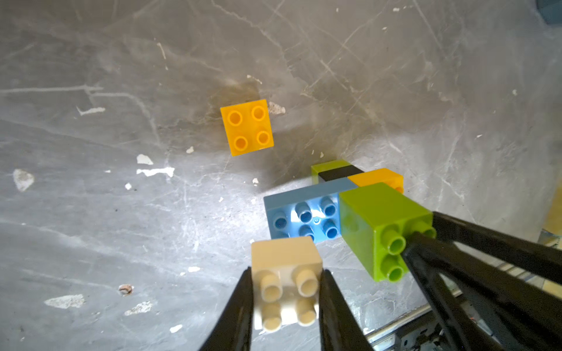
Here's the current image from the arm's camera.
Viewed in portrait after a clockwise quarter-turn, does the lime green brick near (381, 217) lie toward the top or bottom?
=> Bottom.
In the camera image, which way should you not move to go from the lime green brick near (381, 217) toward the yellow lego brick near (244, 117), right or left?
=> Right.
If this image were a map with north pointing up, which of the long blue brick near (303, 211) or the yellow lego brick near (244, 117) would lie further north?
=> The yellow lego brick.
